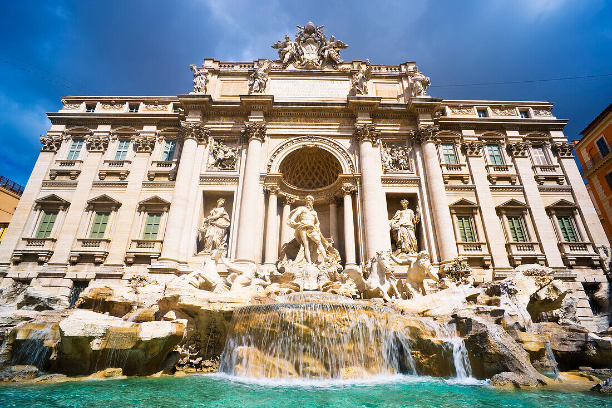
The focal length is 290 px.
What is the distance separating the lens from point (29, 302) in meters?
12.3

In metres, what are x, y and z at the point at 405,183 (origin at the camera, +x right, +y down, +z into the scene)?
(6.18, -1.24, 17.84)

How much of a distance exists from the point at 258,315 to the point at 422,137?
15.6m

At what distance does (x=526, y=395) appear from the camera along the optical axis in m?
5.41

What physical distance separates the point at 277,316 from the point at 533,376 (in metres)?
6.00

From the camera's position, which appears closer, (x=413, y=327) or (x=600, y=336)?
(x=413, y=327)

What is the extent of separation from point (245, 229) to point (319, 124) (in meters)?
8.52

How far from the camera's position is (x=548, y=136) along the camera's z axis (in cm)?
2016

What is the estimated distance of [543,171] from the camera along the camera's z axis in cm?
1911

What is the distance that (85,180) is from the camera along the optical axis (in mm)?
18312

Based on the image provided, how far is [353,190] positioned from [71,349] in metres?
14.1

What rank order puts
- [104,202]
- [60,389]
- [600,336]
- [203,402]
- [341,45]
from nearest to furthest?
[203,402] < [60,389] < [600,336] < [104,202] < [341,45]

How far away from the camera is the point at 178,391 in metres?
5.95

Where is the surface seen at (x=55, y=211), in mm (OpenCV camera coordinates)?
(-15243, 441, 17578)

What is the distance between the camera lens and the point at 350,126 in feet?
63.0

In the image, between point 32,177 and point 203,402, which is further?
point 32,177

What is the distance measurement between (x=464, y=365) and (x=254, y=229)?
37.4 ft

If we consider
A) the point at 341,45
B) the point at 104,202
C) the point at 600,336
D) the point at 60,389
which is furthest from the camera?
the point at 341,45

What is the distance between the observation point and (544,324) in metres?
11.6

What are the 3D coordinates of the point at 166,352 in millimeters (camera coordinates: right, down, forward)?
(-3809, 4045, 7883)

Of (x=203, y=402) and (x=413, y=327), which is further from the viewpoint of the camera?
(x=413, y=327)

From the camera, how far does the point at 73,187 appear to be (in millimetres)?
18234

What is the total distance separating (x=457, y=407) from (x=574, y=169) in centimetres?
2142
